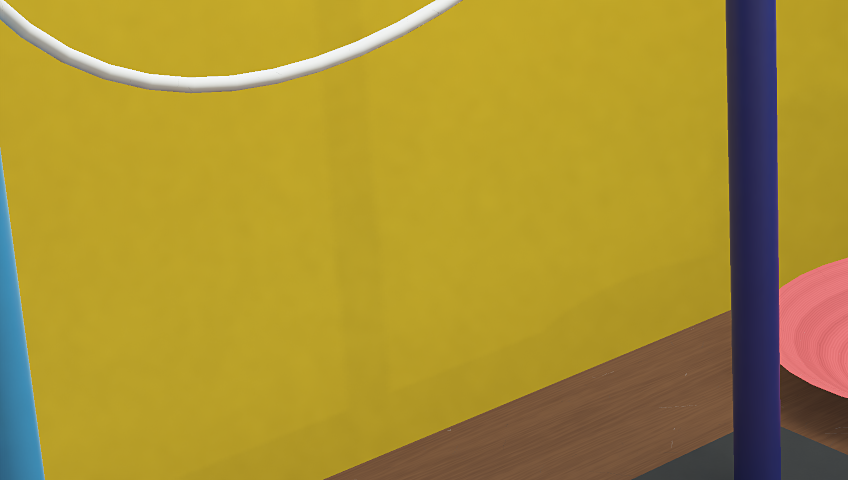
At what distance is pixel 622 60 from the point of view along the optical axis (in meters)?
1.470

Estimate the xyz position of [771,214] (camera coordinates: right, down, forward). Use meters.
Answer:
(0.142, -0.010, 1.047)

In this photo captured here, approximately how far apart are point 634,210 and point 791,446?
385 mm

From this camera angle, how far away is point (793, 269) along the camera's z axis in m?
1.614

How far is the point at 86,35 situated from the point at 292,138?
143mm

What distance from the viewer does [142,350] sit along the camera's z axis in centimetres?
131.1

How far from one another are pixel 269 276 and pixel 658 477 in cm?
30.4

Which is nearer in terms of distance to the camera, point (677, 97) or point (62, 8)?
point (62, 8)

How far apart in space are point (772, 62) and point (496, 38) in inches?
15.64

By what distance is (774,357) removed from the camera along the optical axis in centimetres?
107.2

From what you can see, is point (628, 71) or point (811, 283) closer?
point (811, 283)

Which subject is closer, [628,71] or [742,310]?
[742,310]

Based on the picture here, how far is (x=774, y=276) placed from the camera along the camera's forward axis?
3.473ft

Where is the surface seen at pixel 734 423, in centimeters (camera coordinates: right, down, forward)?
(13.2, 7.8, 108.9)

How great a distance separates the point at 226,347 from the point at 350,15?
0.186 metres

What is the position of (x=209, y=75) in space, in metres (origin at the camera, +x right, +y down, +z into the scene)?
(-0.108, -0.083, 1.292)

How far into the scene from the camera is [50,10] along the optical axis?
1223mm

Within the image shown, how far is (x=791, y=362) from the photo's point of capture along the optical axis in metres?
1.208

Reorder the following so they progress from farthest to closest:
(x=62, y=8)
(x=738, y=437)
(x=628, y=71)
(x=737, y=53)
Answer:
1. (x=628, y=71)
2. (x=62, y=8)
3. (x=738, y=437)
4. (x=737, y=53)

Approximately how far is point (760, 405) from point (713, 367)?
0.180 meters

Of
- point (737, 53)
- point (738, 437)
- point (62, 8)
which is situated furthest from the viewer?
point (62, 8)

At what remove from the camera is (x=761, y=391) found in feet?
3.528

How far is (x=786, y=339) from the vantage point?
1.239m
